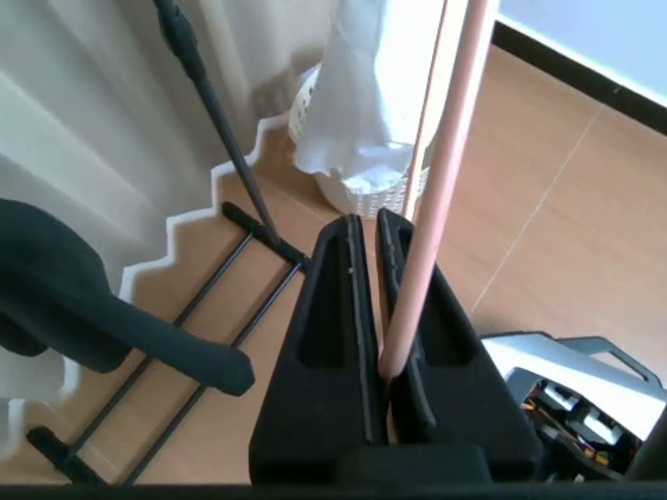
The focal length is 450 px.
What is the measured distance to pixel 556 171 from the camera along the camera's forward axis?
1.316 metres

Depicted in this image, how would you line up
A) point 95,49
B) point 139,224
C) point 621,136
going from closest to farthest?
1. point 95,49
2. point 139,224
3. point 621,136

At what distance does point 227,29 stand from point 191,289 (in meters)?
0.653

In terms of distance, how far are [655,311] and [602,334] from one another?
6.08 inches

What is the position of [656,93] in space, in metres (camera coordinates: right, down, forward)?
(0.925, -0.448, 1.287)

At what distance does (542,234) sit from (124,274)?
3.749ft

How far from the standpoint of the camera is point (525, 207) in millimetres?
1281

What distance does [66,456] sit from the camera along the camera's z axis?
108.4cm

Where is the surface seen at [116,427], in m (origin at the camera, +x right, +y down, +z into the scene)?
(-0.544, 0.443, 1.122)

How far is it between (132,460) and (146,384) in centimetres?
18.1

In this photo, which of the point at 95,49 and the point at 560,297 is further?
the point at 560,297

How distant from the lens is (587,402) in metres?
0.908

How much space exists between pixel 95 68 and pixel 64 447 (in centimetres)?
89.9

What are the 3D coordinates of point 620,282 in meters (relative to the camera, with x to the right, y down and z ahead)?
(0.764, 0.087, 1.200)

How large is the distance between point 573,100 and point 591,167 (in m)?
0.234

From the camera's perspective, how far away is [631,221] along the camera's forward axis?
1254 millimetres

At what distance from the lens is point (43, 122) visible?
72.8 cm

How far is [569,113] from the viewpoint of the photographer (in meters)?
1.377

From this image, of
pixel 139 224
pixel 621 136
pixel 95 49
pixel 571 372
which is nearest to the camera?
pixel 95 49

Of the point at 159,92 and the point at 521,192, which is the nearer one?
the point at 159,92

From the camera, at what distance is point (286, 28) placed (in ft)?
3.746

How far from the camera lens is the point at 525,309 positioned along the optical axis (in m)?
1.190

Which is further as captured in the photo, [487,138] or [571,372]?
[487,138]
